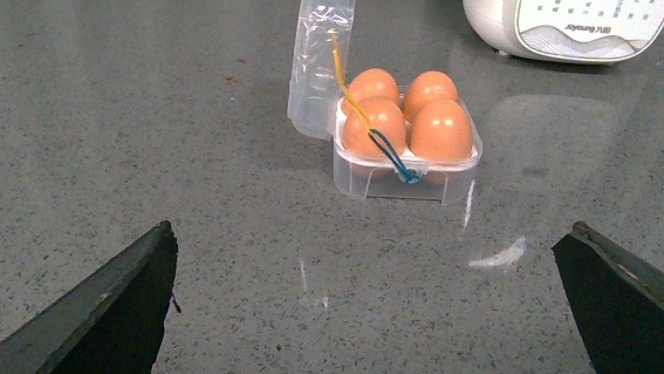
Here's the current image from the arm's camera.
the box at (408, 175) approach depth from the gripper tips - 16.8 cm.
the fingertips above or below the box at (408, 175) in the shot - Below.
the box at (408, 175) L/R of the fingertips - Right.
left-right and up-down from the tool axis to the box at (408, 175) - 4.4 cm right, 9.7 cm down.
